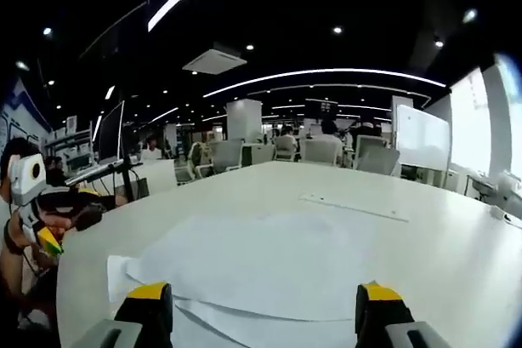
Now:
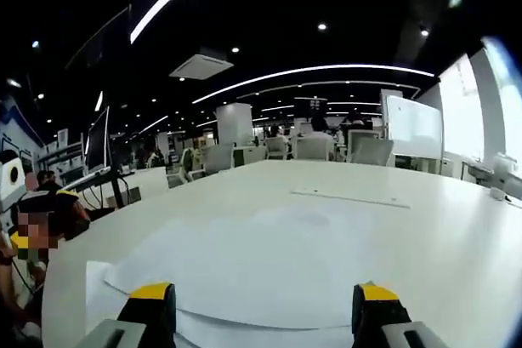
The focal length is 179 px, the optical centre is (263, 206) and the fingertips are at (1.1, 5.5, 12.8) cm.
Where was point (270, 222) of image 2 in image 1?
[279, 225]
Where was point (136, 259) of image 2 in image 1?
[153, 253]
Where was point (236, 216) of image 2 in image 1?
[248, 219]
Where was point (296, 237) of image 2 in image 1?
[303, 242]
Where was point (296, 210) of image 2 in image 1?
[303, 215]
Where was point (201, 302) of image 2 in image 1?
[220, 295]
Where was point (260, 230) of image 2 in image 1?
[270, 233]
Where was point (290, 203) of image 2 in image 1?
[297, 208]
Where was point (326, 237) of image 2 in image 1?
[331, 243]
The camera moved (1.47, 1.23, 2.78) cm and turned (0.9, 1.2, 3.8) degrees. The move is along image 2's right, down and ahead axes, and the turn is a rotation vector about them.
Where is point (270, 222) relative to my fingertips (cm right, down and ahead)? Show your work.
In image 1: (279, 225)
Lens distortion: small
Without the rotation = (279, 225) rotated by (-0.9, -1.2, -3.8) degrees = (277, 227)
Parallax in x = 277 - 270 = 7 px, too small to triangulate
Estimated depth ≈ 29.4 cm
Right of the camera = (x - centre x) × depth / focal length = (270 - 263) × 29.4 / 179 = 1.1 cm
Down from the camera = (y - centre y) × depth / focal length = (222 - 206) × 29.4 / 179 = 2.6 cm
From the fingertips = (right, down, depth) - fingertips = (1.1, 2.6, 29.4) - (1.1, 5.5, 12.8) = (0.0, -2.9, 16.6) cm
Would closing now pinch that exact spot? no
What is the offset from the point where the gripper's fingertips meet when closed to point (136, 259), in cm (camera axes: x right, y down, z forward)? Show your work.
In image 1: (153, 253)
Lens distortion: too large to triangulate
Estimated depth ≈ 20.4 cm
Right of the camera ≈ -18.5 cm
Down from the camera ≈ 7.6 cm
From the fingertips = (right, down, depth) - fingertips = (-18.5, 7.6, 20.4) - (1.1, 5.5, 12.8) = (-19.6, 2.1, 7.6) cm
Would closing now pinch that exact spot? no
